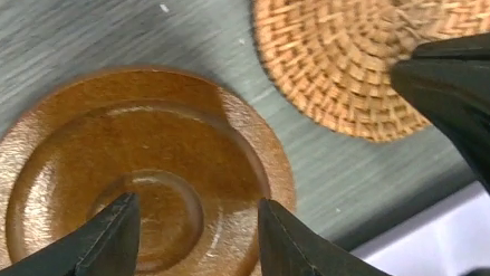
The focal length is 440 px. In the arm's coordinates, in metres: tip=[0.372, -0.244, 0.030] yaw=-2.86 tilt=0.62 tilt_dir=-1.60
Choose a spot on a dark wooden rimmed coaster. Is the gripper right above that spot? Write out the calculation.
Dark wooden rimmed coaster: at (136, 175)
Where the gripper would land: (193, 199)
Offset right in the image ≈ -0.020 m
Offset up in the image ≈ 0.010 m
Image right, in the arm's axes = (cos(yaw), sin(yaw)) = (cos(-2.86), sin(-2.86)) = (-0.961, -0.278)
Image up, in the arm's axes = (-sin(yaw), cos(yaw)) = (0.278, -0.961)
Move = offset right · image right + offset up · image up = -0.020 · (-0.961, -0.278) + 0.010 · (0.278, -0.961) = (0.022, -0.004) m
New position = tip + move = (0.372, -0.244) + (0.022, -0.004) = (0.394, -0.248) m
Distance to move = √(0.022² + (-0.004)²) = 0.022 m
Lined up (within 0.02 m)? 0.022 ≥ 0.02, so no
